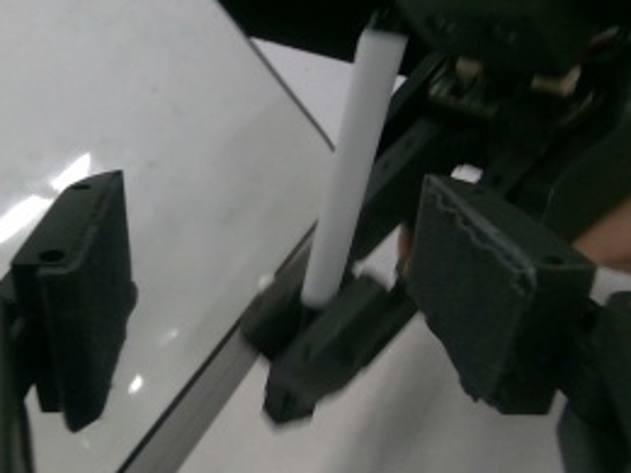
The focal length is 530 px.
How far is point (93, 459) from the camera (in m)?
0.20
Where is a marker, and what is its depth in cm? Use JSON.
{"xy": [350, 163], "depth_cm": 13.6}
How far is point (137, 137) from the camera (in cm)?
24.9
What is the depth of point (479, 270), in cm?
8.5
